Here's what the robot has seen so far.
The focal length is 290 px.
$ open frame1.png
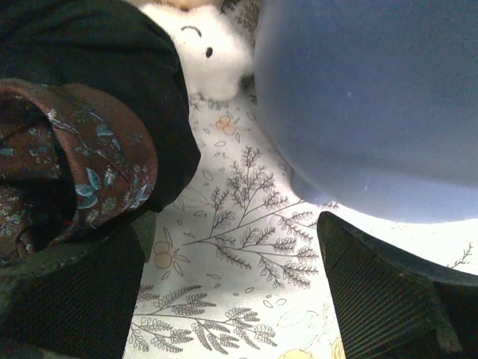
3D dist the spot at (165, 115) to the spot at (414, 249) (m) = 0.199
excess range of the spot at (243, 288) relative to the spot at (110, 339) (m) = 0.094
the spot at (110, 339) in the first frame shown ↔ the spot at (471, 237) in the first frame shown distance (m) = 0.248
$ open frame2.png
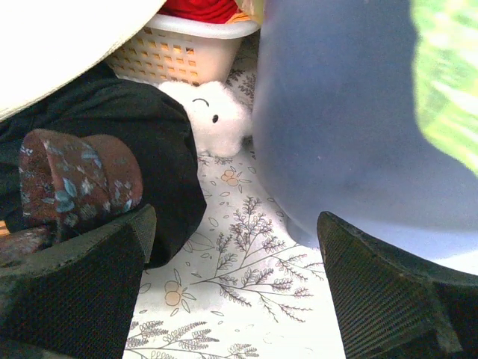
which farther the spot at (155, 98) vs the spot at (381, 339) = spot at (155, 98)
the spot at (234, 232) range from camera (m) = 0.254
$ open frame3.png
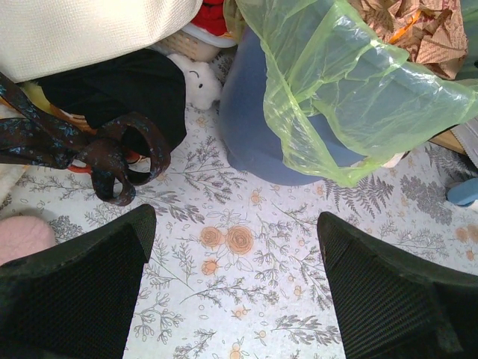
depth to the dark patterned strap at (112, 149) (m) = 0.320
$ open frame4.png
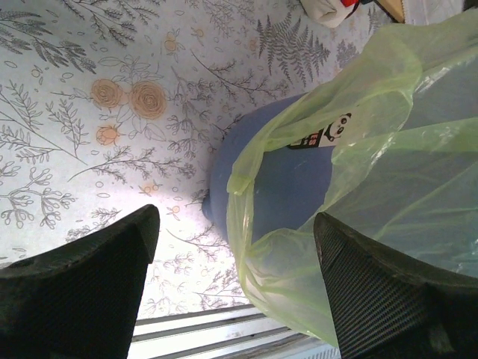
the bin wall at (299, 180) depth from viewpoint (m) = 0.203
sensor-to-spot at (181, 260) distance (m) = 0.338
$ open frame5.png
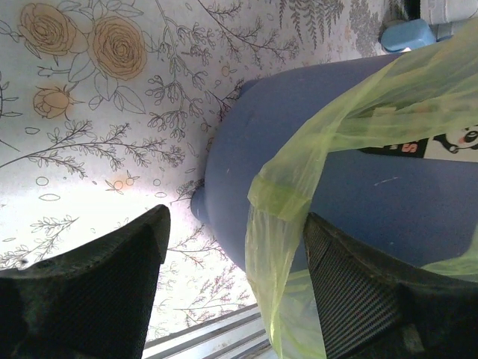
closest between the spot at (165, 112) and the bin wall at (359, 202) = bin wall at (359, 202)
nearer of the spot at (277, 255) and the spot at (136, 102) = spot at (277, 255)
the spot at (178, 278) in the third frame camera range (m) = 0.351
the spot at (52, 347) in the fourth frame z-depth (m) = 0.071
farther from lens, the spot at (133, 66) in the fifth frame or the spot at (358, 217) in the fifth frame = spot at (133, 66) in the fifth frame
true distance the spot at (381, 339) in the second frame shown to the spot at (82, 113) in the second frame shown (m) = 0.197
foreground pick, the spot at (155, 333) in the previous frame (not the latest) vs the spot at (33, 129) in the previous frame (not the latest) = spot at (33, 129) in the previous frame (not the latest)
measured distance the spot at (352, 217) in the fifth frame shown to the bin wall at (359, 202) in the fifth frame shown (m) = 0.008
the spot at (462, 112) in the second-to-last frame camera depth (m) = 0.155
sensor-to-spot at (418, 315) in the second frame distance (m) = 0.067
